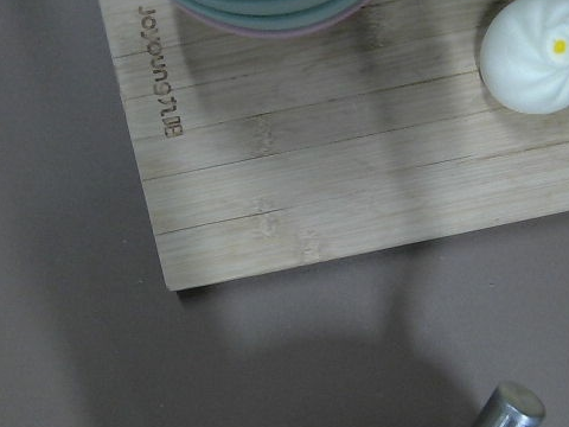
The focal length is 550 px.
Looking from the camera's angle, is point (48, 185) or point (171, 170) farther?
point (48, 185)

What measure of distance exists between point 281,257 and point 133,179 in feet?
0.322

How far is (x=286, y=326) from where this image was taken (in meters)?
0.328

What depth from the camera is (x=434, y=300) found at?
321 millimetres

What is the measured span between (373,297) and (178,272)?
11.4 centimetres

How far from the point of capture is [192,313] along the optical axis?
0.331 metres

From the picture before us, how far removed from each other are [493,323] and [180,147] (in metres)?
0.209

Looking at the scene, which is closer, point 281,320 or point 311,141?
point 311,141

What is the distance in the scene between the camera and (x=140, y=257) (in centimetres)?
32.9

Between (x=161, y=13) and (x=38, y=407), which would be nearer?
(x=161, y=13)

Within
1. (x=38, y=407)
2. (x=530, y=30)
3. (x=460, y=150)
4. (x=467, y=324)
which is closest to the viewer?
(x=530, y=30)

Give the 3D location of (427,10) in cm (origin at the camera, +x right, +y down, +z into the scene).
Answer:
(7.7, -10.9, 29.0)

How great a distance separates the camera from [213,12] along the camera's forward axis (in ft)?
0.729

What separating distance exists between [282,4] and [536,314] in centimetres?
23.4

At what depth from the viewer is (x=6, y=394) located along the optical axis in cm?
34.3

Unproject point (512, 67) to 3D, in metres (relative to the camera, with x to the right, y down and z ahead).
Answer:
(0.112, -0.072, 0.263)

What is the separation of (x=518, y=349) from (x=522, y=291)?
0.117 ft

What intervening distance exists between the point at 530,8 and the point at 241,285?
214mm

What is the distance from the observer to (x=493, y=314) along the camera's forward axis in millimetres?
320

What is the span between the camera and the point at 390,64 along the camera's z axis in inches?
11.57

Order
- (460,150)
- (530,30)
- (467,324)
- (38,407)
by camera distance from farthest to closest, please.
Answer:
(38,407) > (467,324) > (460,150) > (530,30)

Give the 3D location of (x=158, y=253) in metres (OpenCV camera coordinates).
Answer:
(-0.070, 0.022, 0.312)

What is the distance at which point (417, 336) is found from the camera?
324 millimetres
